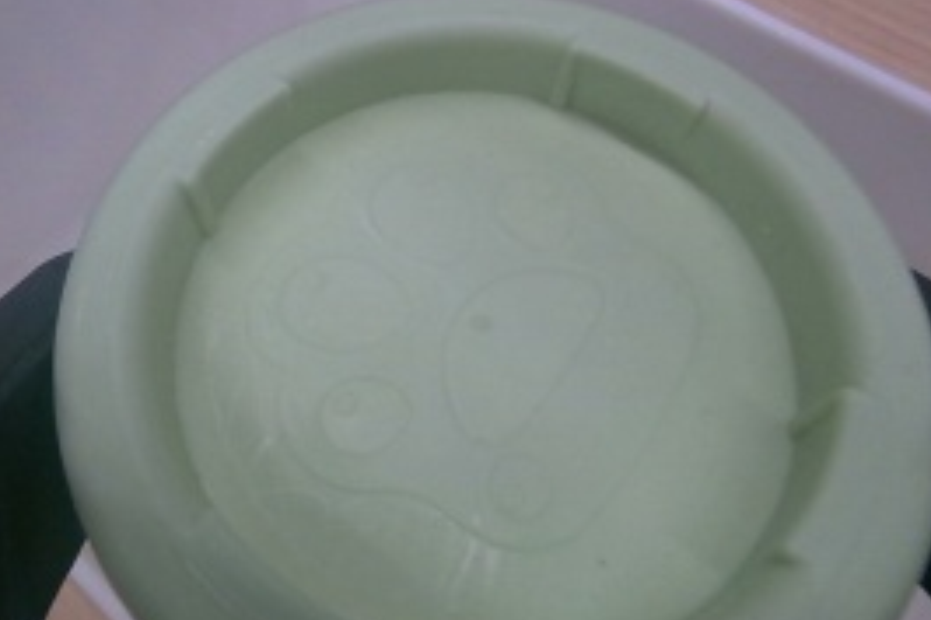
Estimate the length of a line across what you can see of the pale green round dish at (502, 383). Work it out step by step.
Real span: about 7.5 cm
Edge pixels: (64, 318), (922, 318)
Span in the image = 922 - 64 = 858 px
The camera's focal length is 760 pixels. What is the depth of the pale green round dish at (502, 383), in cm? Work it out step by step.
Depth = focal length * real span / span in the image = 760 * 7.5 / 858 = 6.6 cm
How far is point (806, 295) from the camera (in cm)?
7.0
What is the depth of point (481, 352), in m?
0.07
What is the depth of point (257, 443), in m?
0.07
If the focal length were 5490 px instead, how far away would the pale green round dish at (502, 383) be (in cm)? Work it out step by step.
Depth = focal length * real span / span in the image = 5490 * 7.5 / 858 = 48.0 cm
